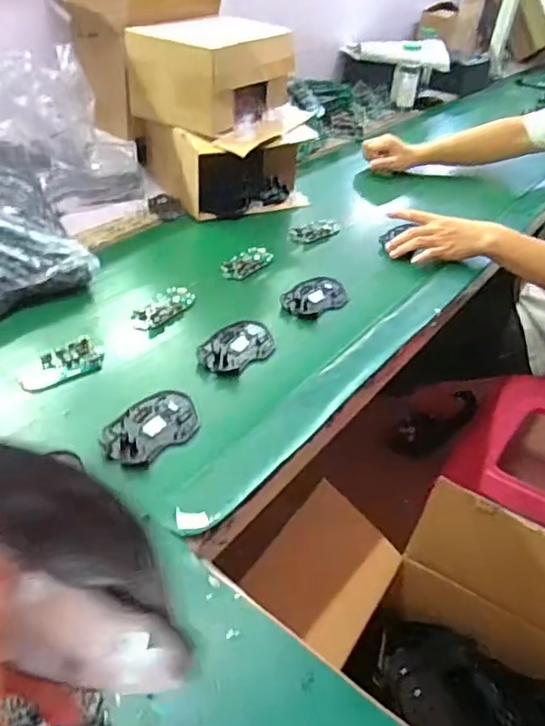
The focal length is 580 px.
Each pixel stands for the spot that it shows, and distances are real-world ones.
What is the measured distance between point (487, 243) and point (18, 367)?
0.700 m

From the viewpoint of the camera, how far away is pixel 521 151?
130.1 cm

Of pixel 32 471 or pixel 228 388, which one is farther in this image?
pixel 228 388

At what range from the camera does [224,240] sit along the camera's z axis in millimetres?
1031

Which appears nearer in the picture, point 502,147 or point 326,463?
point 502,147

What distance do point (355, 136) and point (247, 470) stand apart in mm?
1060

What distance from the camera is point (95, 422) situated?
2.011 feet

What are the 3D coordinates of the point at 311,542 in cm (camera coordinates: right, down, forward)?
(5.9, 26.9, 86.2)

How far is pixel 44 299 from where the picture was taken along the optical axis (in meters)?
0.777

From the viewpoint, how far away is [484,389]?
141.2cm

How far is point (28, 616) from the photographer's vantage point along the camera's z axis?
0.651 feet

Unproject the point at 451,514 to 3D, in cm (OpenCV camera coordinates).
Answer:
(25.8, 21.8, 83.1)

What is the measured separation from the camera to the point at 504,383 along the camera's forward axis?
1.366 meters

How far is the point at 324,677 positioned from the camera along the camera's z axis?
1.426 ft

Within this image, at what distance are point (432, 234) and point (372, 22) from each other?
1143 millimetres

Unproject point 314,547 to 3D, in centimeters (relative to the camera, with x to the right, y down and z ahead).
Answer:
(6.2, 27.6, 86.0)

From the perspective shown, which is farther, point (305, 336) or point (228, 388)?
point (305, 336)

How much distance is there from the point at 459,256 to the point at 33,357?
2.164ft

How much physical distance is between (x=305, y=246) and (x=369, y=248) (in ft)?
0.385

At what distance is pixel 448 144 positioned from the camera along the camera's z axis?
1384 mm

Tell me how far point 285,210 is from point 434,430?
0.777 metres

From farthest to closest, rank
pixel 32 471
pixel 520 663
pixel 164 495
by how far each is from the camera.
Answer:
pixel 520 663
pixel 164 495
pixel 32 471

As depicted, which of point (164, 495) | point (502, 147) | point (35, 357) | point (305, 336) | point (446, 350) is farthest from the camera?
point (446, 350)
